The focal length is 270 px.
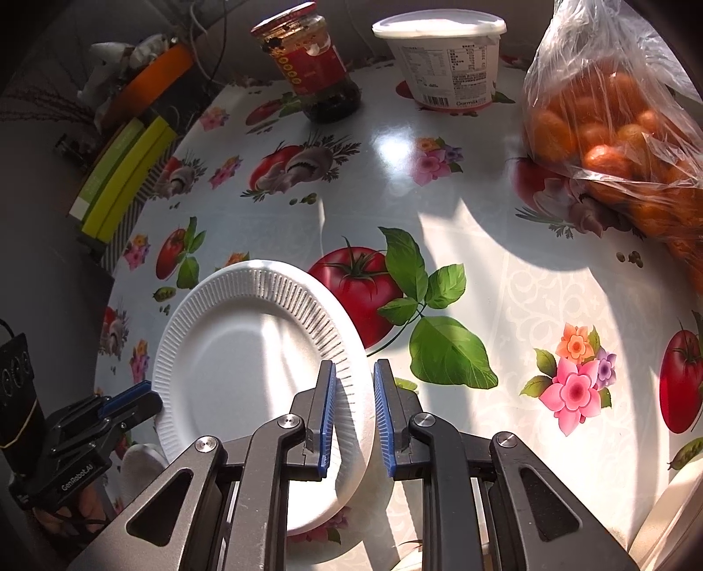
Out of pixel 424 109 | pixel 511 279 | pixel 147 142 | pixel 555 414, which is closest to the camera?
pixel 555 414

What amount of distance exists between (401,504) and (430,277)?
0.129m

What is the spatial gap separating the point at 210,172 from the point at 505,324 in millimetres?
381

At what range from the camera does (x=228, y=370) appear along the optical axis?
0.170 metres

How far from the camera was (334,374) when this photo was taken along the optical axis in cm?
11.5

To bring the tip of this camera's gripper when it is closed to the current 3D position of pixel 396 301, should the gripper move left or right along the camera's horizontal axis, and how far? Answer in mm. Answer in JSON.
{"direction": "right", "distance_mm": 25}

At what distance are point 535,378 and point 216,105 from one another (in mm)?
555

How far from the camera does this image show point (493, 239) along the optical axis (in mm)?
143

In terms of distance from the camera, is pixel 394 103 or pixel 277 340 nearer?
pixel 277 340

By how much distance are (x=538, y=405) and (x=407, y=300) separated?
9.4 centimetres

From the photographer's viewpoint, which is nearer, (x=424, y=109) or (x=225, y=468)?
(x=225, y=468)

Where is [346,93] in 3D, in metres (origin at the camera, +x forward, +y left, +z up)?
(0.217, 0.005, 0.208)

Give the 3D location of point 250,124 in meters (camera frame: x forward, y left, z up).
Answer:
(0.325, 0.152, 0.261)

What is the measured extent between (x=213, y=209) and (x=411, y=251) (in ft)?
0.750

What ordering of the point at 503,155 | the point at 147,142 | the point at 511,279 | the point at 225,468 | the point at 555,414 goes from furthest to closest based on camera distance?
the point at 147,142, the point at 503,155, the point at 511,279, the point at 555,414, the point at 225,468

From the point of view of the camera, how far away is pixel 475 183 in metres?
0.160

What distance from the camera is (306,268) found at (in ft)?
0.602

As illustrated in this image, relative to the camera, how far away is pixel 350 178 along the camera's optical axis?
0.200 meters

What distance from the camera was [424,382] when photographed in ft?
0.432

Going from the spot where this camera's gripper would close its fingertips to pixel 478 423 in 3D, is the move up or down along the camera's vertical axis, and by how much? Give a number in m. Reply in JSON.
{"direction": "down", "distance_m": 0.026}

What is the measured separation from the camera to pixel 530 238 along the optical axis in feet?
0.439

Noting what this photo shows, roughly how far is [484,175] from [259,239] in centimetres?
18.2

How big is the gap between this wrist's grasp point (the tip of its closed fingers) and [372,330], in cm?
3.1

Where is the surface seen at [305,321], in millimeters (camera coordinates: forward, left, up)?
(149, 26, -13)

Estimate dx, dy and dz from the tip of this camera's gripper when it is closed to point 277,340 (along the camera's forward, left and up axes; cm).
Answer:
(3.1, 4.6, 1.1)

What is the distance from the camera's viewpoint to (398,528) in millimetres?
105
